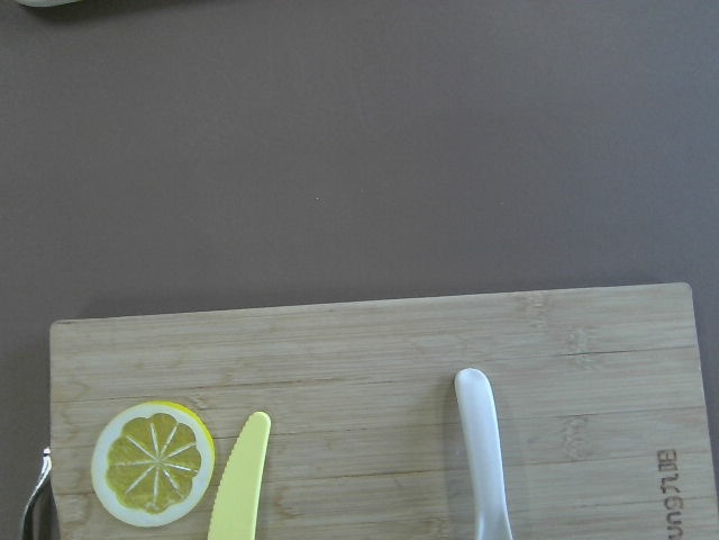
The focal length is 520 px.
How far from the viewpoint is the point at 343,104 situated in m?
0.294

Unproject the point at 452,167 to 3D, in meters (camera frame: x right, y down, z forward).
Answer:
(0.051, -0.059, 0.291)

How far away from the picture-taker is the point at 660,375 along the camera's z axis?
0.268 metres

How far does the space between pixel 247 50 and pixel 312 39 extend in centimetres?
3.8

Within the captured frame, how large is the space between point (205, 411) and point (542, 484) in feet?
0.560

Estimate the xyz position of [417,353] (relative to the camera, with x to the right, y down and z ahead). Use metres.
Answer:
(0.029, 0.041, 0.265)

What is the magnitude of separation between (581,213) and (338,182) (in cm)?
13.5

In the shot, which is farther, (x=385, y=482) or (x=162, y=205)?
(x=162, y=205)

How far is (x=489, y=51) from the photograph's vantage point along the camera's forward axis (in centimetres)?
30.0

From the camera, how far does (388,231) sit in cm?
28.6

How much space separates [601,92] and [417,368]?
189 mm

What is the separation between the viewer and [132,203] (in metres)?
0.286

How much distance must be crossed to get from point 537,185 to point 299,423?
0.181 metres

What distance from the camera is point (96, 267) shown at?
0.282m

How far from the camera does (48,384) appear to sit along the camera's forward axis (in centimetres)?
27.4

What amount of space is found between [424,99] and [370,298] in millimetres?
117

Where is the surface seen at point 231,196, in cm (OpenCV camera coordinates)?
(-7.0, -4.2, 28.7)

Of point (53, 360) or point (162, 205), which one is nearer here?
point (53, 360)

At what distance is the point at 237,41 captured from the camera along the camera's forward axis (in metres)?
0.298

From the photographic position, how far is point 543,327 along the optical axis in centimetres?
26.8

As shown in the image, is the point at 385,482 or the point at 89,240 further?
the point at 89,240
